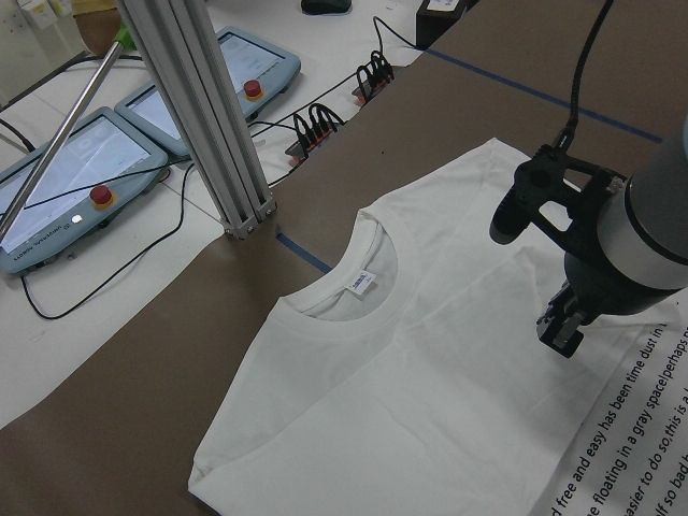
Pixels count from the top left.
Please tell me the depth of the spot at pixel x=621, y=82 as seen from the camera.
A. 16.2 inches
B. 9.5 inches
C. 27.5 inches
C. 27.5 inches
Please compute the straight-line distance between the spot at pixel x=621, y=82 and the spot at pixel x=248, y=489.
A. 16.8 inches
B. 10.2 inches
C. 6.2 inches
D. 27.7 inches
D. 27.7 inches
What is the direct line distance between the spot at pixel x=645, y=272 and the spot at pixel x=369, y=197?
A. 30.8 inches
B. 3.3 inches
C. 6.9 inches
D. 14.6 inches
D. 14.6 inches
Is the spot at pixel x=369, y=197 farther from the camera than the spot at pixel x=248, y=489?
A. Yes
B. No
A. Yes
Along the viewing direction, how far away is the spot at pixel x=33, y=131?
A. 11.8 inches
B. 67.1 inches
C. 37.6 inches
D. 21.1 inches
C. 37.6 inches
Can you estimate how far the spot at pixel x=134, y=471 is from the spot at pixel x=33, y=131?
A. 17.7 inches
B. 87.5 inches
C. 51.4 inches
D. 30.2 inches
D. 30.2 inches
